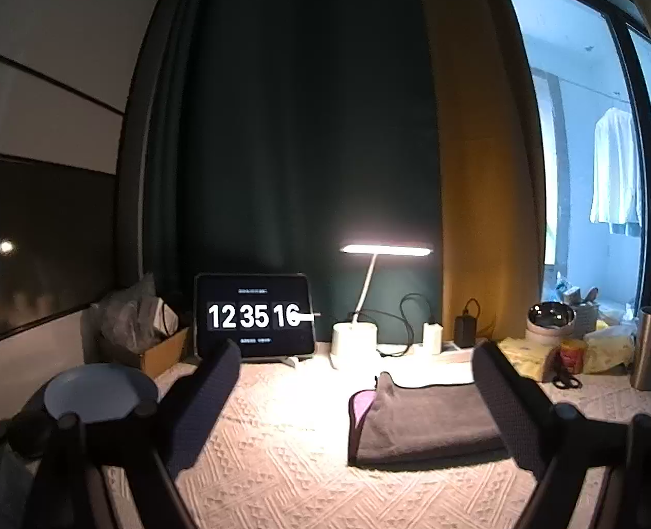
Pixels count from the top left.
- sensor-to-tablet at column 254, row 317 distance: 0.638 m.
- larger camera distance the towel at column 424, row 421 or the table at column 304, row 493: The towel.
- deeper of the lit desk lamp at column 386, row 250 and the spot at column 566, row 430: The lit desk lamp at column 386, row 250.
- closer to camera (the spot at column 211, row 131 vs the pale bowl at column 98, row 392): The pale bowl at column 98, row 392.
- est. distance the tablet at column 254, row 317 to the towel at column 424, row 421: 0.392 m.
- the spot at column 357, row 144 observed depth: 0.639 m.
